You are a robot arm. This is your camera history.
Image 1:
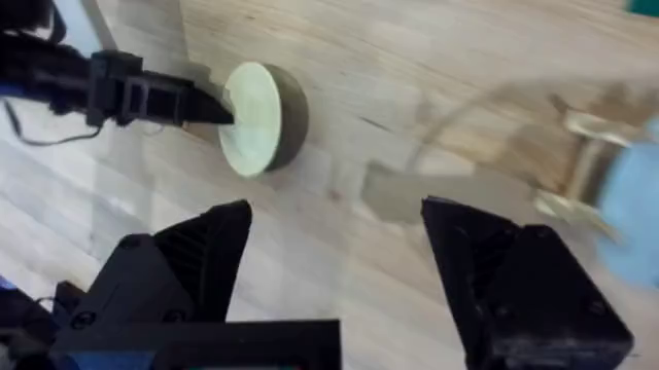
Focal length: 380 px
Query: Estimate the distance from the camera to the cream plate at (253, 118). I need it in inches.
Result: 15.3
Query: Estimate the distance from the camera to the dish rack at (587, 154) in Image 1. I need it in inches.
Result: 11.9
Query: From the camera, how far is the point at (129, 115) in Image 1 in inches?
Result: 13.9
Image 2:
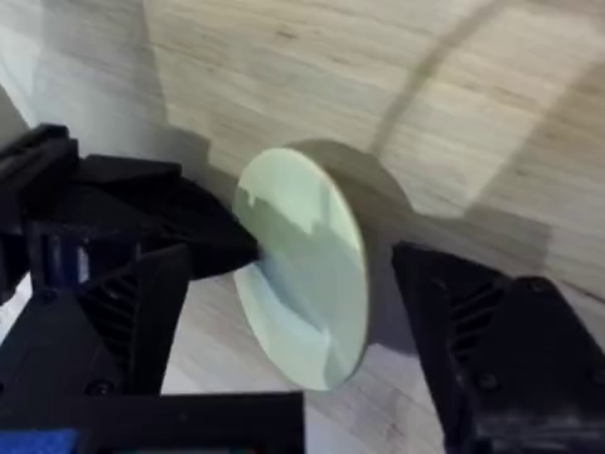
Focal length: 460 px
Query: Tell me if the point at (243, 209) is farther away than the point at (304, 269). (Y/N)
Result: Y
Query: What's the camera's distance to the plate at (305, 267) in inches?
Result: 8.4
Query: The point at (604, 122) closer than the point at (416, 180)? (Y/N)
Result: Y
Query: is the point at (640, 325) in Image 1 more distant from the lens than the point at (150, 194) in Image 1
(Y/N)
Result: N
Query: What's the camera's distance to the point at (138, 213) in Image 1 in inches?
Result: 19.4
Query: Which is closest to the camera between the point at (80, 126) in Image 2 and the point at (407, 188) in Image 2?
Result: point at (407, 188) in Image 2
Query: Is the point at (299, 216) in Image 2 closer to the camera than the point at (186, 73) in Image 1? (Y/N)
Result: Y
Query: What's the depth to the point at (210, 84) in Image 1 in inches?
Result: 16.9
